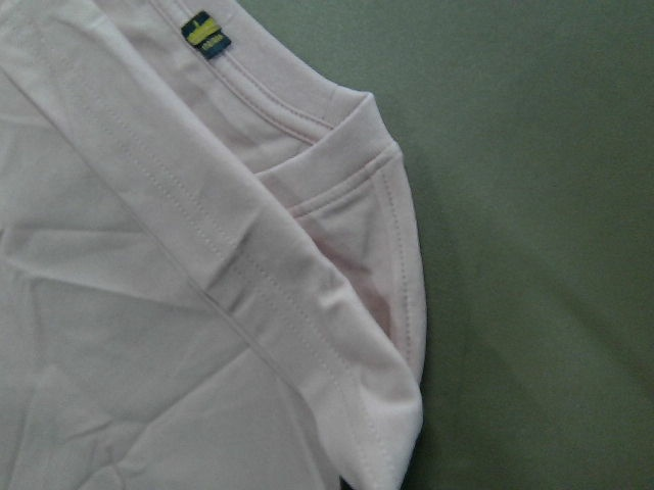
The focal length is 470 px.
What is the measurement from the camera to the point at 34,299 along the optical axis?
174 mm

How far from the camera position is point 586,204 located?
0.524 ft

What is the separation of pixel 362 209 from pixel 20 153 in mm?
129

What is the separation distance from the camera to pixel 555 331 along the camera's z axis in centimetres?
15.9

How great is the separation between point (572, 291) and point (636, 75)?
0.077m

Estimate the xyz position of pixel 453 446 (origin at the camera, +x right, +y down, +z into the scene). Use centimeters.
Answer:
(4.2, 6.9, 16.0)

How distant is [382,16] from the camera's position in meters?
0.169

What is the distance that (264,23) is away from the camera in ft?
0.569

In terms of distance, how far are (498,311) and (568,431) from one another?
4.5 centimetres

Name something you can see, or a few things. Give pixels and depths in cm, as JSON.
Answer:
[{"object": "small black-and-yellow neck label", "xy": [205, 35], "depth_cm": 17.3}]

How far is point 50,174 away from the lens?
0.174m

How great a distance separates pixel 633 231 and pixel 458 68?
8.1cm

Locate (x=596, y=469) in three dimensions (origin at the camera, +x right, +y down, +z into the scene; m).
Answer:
(0.089, 0.075, 0.155)

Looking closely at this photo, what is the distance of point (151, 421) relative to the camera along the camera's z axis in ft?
0.553

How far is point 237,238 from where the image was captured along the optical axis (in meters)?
0.168
